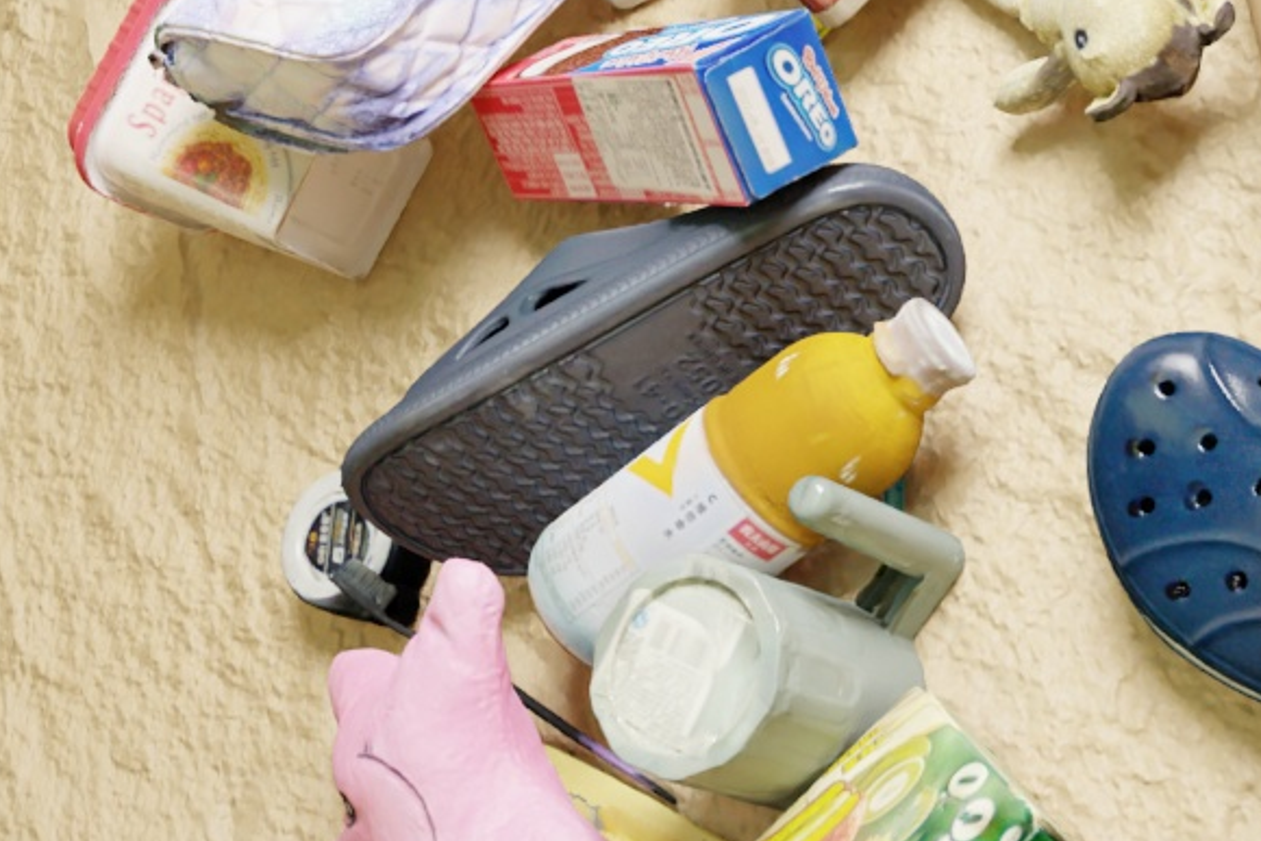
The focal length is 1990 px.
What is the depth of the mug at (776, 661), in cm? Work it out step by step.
Opposite edges: (631, 764), (910, 513)
Physical size across the line of sight ≈ 13.5 cm
Size in pixels = √((910 − 631)² + (764 − 513)²) = 375 px
Depth = focal length × physical size ÷ size in pixels = 1990 × 13.5 ÷ 375 = 71.6 cm
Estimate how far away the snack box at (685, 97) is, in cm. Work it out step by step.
Opposite edges: (486, 139), (843, 94)
Physical size across the line of sight ≈ 14.2 cm
Size in pixels = √((843 − 486)² + (139 − 94)²) = 360 px
Depth = focal length × physical size ÷ size in pixels = 1990 × 14.2 ÷ 360 = 78.5 cm
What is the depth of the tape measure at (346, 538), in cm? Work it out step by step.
Opposite edges: (292, 508), (410, 625)
Physical size across the line of sight ≈ 7.3 cm
Size in pixels = √((410 − 292)² + (625 − 508)²) = 166 px
Depth = focal length × physical size ÷ size in pixels = 1990 × 7.3 ÷ 166 = 87.5 cm
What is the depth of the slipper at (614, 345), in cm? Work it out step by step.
Opposite edges: (362, 515), (917, 184)
Physical size across the line of sight ≈ 25.8 cm
Size in pixels = √((917 − 362)² + (515 − 184)²) = 646 px
Depth = focal length × physical size ÷ size in pixels = 1990 × 25.8 ÷ 646 = 79.5 cm
